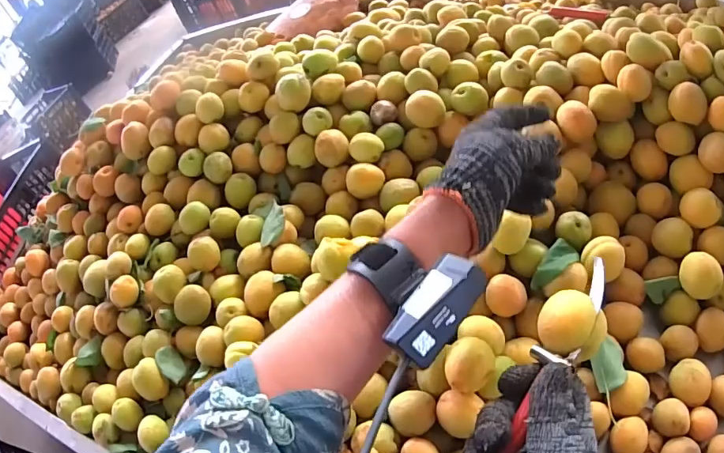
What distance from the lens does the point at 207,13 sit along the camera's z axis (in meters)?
1.491

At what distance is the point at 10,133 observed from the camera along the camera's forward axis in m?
2.004

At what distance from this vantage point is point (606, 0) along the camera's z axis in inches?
32.74

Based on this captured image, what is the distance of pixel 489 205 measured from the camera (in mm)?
338

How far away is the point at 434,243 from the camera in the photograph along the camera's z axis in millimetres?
330

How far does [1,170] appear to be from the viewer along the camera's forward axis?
45.75 inches

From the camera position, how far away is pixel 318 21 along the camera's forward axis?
3.418 feet

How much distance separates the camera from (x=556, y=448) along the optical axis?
0.704ft

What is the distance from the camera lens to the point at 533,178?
39.3cm

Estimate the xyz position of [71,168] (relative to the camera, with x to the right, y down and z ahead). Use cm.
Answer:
(-49.3, -12.5, 72.5)

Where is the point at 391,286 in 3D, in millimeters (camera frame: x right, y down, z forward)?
(19, 39, 310)

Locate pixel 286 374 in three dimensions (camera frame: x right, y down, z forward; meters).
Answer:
(-0.046, 0.088, 0.283)
